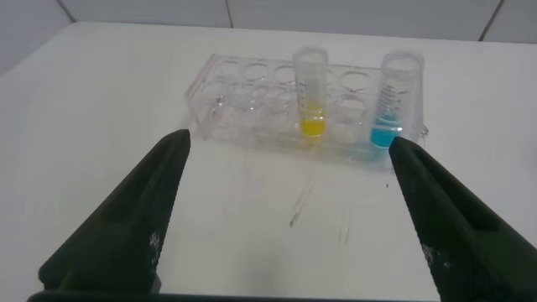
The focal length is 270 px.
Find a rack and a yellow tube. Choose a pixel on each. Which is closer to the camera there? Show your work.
Rack: at (252, 101), depth ≈ 35.2 cm
Yellow tube: at (311, 92), depth ≈ 26.2 cm
Comparison: 26.2 < 35.2
Closer to the camera: yellow tube
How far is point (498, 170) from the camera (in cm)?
28.1
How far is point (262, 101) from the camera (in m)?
0.348
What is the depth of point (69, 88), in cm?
45.4
